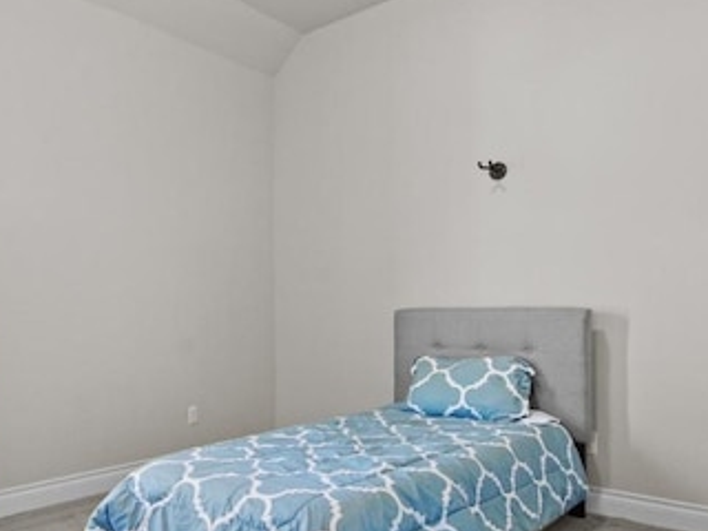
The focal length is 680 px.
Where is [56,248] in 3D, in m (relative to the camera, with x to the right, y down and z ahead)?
(-1.61, -0.09, 3.51)

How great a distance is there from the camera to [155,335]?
4.03 metres

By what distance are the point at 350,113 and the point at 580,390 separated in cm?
225

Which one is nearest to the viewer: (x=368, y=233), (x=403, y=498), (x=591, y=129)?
(x=403, y=498)

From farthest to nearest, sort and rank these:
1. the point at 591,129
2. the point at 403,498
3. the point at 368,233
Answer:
the point at 368,233 → the point at 591,129 → the point at 403,498

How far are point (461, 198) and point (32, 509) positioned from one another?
292 cm

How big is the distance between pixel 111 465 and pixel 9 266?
4.20 feet

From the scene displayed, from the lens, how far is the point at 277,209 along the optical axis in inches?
193

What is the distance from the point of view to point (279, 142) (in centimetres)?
494

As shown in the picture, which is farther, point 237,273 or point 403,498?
point 237,273

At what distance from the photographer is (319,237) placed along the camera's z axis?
4.68 meters

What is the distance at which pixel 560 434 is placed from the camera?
10.7 ft

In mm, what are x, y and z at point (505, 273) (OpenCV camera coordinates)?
(805, 54, 3893)

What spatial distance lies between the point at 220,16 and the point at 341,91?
914 mm

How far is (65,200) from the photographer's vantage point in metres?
3.57

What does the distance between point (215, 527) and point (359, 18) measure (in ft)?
11.7

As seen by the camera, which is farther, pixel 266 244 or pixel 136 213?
pixel 266 244

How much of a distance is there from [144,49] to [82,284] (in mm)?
1491

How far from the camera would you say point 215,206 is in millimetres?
4481

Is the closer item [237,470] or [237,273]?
[237,470]

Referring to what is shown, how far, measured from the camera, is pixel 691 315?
3371 mm

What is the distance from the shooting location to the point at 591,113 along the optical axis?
3.70m

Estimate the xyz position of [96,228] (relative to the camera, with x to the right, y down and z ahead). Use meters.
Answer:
(-1.46, -0.21, 3.71)
